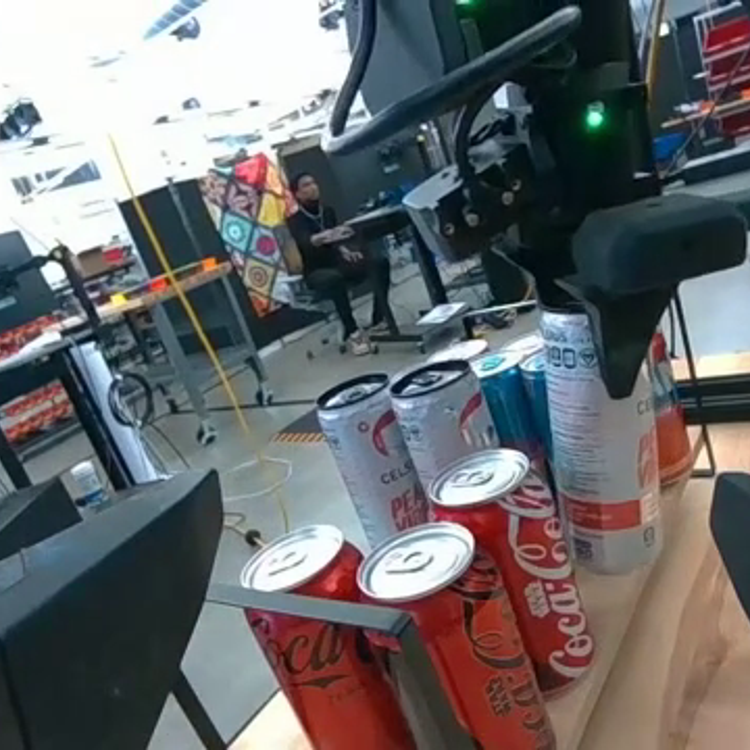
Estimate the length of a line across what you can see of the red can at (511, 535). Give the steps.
True size: about 12.9 cm
Edge pixels: (464, 459), (591, 662)
Size in pixels = sqrt((591 - 464)^2 + (662 - 459)^2) = 239 px
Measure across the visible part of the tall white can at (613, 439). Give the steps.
True size: about 5.3 cm
Edge pixels: (555, 444), (655, 437)
Size in pixels = sqrt((655 - 555)^2 + (444 - 437)^2) = 100 px
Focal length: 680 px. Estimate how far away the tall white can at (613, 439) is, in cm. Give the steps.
Depth = focal length * true size / size in pixels = 680 * 5.3 / 100 = 36.0 cm
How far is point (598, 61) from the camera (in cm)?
29.6
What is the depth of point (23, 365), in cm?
291.1
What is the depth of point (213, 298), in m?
4.80
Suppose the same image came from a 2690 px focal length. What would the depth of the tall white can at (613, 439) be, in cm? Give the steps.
Depth = focal length * true size / size in pixels = 2690 * 5.3 / 100 = 142.6 cm
